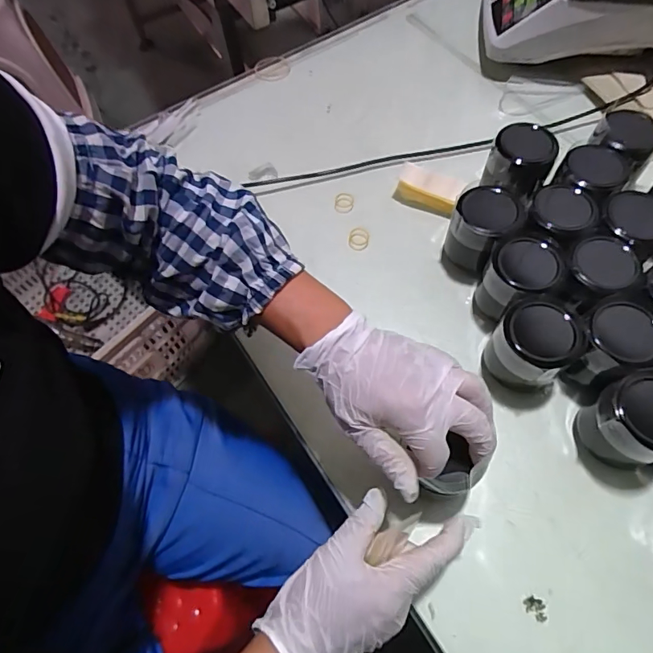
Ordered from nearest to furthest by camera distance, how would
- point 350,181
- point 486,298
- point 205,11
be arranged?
point 486,298 → point 350,181 → point 205,11

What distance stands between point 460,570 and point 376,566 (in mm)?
121

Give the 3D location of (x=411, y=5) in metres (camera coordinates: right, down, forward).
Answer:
(0.137, -0.517, 0.750)

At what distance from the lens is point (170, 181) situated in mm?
329

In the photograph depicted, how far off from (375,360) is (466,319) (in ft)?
0.682

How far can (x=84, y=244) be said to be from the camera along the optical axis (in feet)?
0.982

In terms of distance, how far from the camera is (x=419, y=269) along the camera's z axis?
52.5 cm

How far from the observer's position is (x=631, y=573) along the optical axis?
0.375 metres

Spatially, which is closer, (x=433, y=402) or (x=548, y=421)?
(x=433, y=402)

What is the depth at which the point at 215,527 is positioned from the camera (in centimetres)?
46.1

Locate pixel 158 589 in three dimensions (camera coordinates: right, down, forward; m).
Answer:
(-0.185, 0.290, 0.514)

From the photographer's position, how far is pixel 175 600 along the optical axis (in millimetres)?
519

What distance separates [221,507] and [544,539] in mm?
294

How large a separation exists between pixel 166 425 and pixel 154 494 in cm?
6.5

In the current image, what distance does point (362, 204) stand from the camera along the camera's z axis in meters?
0.576

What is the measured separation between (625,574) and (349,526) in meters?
0.240

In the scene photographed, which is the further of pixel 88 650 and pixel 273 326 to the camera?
pixel 88 650

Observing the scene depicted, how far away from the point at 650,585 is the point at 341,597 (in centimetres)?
26.4

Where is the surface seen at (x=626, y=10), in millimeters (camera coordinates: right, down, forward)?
(357, -375, 554)

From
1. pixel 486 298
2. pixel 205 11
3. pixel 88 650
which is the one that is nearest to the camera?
pixel 88 650

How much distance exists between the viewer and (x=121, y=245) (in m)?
0.324

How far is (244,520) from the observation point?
46.4 cm
